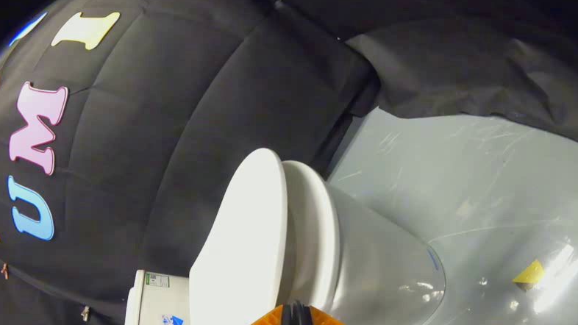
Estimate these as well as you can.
the pale grey floor at (482, 181) distance from lens	555 millimeters
the black cloth wall at (173, 121) depth estimate	723 millimeters
larger camera distance the point at (99, 217) or the point at (146, 280)	the point at (99, 217)
straight-line distance the pale grey floor at (482, 181) to the black cloth wall at (173, 121)	1020 millimeters
d(the point at (99, 217), the point at (146, 280))	470 millimeters
the point at (115, 214) observed depth	737 millimeters
